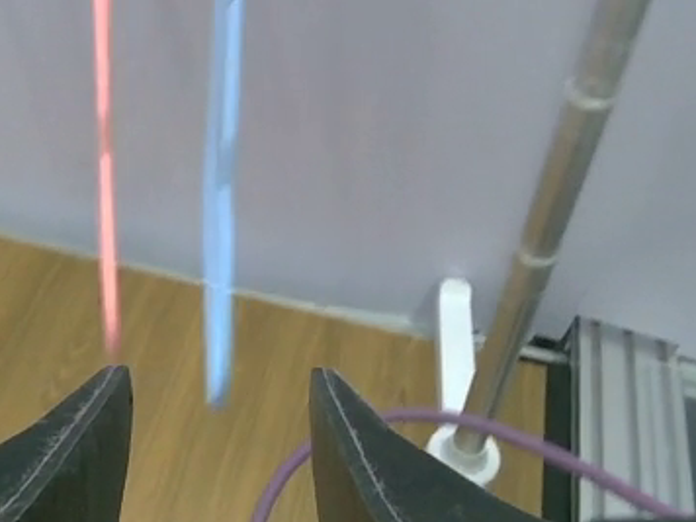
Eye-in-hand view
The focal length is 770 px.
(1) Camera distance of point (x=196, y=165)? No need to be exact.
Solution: It's roughly 27 in from the lens.
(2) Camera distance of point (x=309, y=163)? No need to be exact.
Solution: It's roughly 26 in from the lens.
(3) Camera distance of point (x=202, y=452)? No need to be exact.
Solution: It's roughly 24 in from the lens.
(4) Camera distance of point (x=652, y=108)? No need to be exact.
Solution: It's roughly 23 in from the lens.
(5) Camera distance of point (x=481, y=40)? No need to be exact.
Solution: It's roughly 22 in from the lens.
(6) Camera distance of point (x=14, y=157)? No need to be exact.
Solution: It's roughly 28 in from the lens.
